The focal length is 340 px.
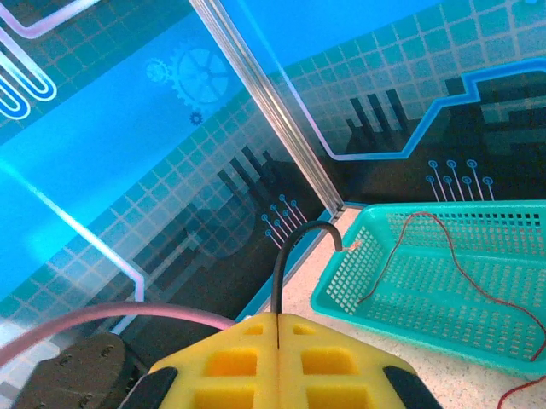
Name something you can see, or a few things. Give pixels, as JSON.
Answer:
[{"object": "black cable", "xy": [286, 247]}]

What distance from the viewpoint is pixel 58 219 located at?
0.609 metres

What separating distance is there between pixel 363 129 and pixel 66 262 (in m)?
0.647

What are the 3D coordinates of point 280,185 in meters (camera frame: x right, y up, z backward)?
(0.016, 0.060, -0.882)

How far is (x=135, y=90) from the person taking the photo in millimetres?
661

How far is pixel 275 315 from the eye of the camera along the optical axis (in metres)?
0.087

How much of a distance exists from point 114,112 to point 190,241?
30.9 cm

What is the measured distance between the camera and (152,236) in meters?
0.707

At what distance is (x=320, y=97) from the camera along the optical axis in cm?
72.8

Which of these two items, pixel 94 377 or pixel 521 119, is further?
pixel 521 119

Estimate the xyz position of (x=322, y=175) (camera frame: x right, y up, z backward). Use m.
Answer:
(0.132, 0.088, -0.924)

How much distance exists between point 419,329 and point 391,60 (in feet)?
1.476

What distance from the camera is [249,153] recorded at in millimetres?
821

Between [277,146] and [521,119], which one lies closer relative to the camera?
[521,119]

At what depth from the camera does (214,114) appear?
2.493 ft

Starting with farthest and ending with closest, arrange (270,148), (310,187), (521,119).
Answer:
(310,187) → (270,148) → (521,119)

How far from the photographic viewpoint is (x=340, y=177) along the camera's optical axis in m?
0.894

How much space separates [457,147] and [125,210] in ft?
2.103
